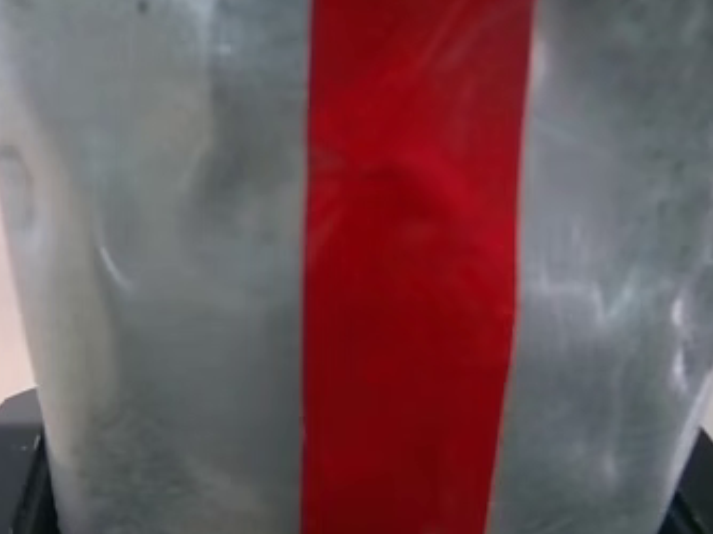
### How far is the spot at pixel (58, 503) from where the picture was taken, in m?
About 0.062 m.

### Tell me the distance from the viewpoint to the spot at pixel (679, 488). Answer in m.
Maybe 0.070 m.

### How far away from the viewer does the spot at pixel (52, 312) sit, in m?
0.054 m.

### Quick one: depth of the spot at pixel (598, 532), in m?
It's about 0.062 m away.

